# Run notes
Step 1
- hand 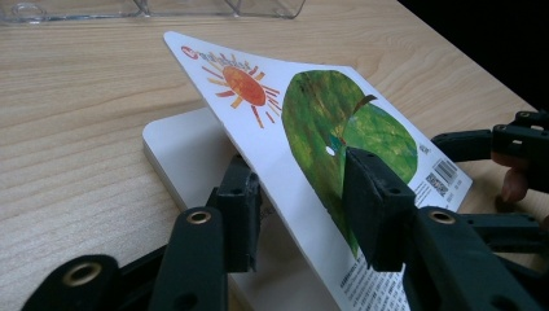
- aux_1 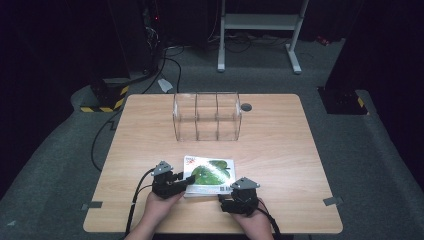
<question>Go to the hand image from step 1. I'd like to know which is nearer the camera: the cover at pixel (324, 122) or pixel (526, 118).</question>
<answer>the cover at pixel (324, 122)</answer>
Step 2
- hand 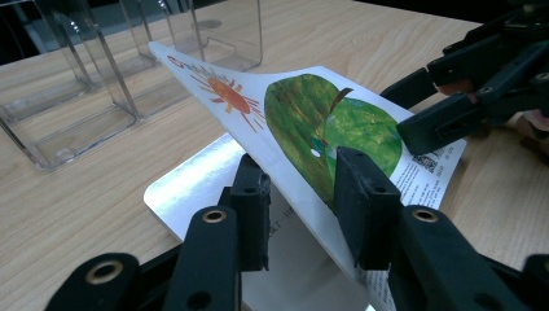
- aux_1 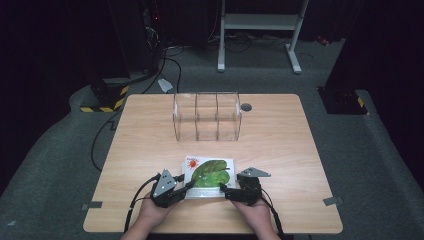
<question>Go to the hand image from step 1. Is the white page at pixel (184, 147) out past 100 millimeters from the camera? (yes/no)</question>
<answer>yes</answer>
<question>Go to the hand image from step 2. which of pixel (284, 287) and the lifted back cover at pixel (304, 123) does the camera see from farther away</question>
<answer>the lifted back cover at pixel (304, 123)</answer>
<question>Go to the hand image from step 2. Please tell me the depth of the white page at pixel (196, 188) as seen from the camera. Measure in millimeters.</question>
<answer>182 millimeters</answer>
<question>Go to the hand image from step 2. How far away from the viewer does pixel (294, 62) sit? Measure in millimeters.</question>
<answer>340 millimeters</answer>
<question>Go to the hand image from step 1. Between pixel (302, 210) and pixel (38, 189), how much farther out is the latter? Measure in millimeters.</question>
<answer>24 millimeters</answer>
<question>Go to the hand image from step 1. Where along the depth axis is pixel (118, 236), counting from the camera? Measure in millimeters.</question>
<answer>113 millimeters</answer>
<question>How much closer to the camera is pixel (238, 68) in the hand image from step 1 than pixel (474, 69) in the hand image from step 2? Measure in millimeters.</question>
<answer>76 millimeters</answer>
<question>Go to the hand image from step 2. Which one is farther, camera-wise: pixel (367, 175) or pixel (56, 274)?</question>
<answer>pixel (56, 274)</answer>
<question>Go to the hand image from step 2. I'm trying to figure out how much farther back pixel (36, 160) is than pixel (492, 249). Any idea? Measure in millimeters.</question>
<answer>50 millimeters</answer>
